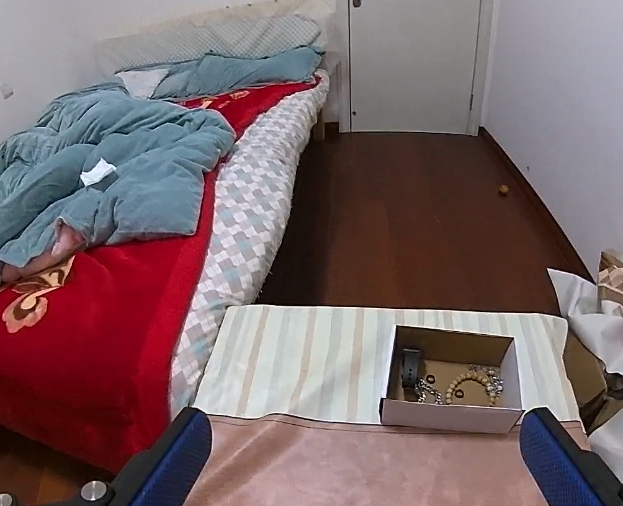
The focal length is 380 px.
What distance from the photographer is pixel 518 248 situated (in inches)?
55.21

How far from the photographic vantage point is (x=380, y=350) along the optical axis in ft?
1.818

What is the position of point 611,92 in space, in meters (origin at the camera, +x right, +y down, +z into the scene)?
(0.965, -0.587, 0.899)

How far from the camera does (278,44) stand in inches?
76.92

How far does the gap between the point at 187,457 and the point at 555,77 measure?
5.880ft

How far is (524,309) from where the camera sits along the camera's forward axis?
1.150m

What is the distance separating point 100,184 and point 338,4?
1806 mm

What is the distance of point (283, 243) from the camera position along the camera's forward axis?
153.2cm

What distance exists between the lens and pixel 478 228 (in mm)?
1521

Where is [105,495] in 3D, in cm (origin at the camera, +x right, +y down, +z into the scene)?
(-5.0, 5.2, 6.4)

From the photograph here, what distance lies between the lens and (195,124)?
1.033 m

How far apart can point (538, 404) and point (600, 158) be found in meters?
1.060

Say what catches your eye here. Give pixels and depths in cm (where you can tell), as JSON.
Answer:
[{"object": "wooden bead bracelet", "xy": [470, 384]}, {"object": "black watch band", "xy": [412, 364]}, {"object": "red blanket", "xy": [51, 338], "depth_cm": 55.7}, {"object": "white cardboard box", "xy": [452, 415], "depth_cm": 41.0}, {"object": "closed door", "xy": [414, 3], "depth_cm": 184.7}, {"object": "silver chain", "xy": [427, 390]}]

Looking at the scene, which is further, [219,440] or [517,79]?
[517,79]

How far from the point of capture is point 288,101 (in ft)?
4.998

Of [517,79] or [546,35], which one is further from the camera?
[517,79]

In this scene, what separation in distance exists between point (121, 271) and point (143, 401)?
28.0 centimetres

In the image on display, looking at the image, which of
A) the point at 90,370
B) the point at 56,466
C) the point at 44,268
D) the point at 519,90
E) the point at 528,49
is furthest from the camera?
the point at 519,90
